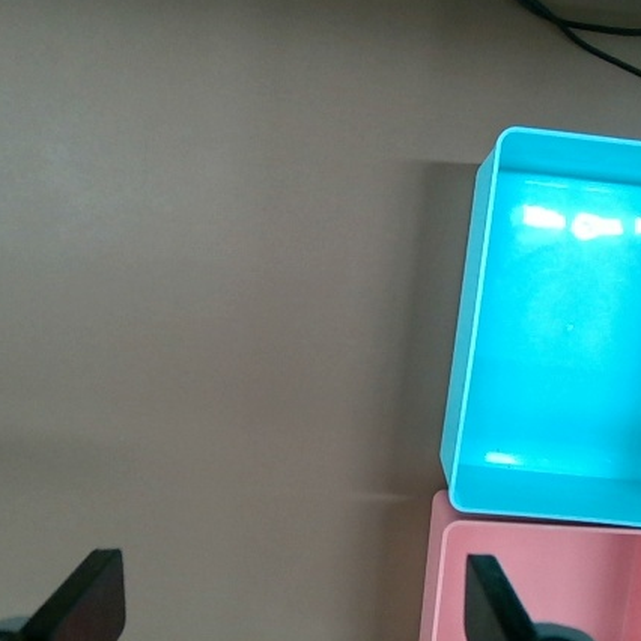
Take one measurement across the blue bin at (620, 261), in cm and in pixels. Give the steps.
Real span ≈ 32.3 cm
Opposite edges: (588, 520), (638, 141)
Apparent span = √((638 − 588)² + (520 − 141)²) = 382 px
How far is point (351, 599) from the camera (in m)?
0.620
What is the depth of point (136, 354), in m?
0.583
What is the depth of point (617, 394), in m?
0.599
